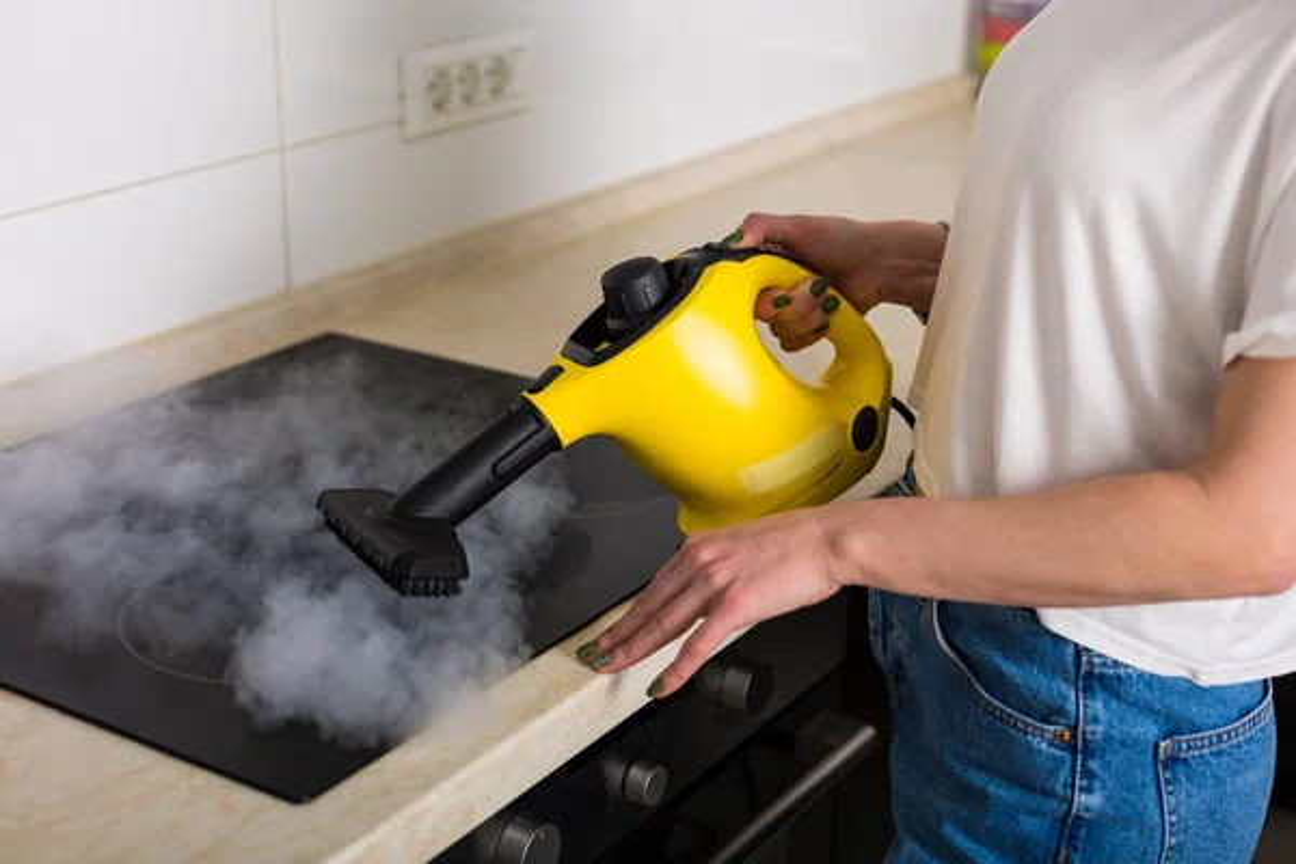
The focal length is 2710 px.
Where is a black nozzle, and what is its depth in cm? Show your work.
Position in the image: (437, 506)
Edge pixels: (361, 560), (547, 424)
Span in pixels = √((547 − 361)² + (560 − 424)²) = 230 px
True span ≈ 15.7 cm
Distance = focal length × true span / span in pixels = 2710 × 15.7 / 230 = 185.0 cm
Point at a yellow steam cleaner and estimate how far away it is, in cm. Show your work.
Position in the image: (655, 413)
Edge pixels: (331, 525), (875, 340)
Span in pixels = √((875 − 331)² + (525 − 340)²) = 575 px
True span ≈ 40.1 cm
Distance = focal length × true span / span in pixels = 2710 × 40.1 / 575 = 189.0 cm
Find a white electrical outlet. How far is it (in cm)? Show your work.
Position in the image: (463, 83)
Edge pixels: (402, 106), (530, 46)
Span in pixels = √((530 − 402)² + (106 − 46)²) = 141 px
True span ≈ 13.4 cm
Distance = focal length × true span / span in pixels = 2710 × 13.4 / 141 = 257.5 cm
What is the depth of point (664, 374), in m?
1.864
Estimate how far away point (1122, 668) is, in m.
1.798
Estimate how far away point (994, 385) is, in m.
1.835
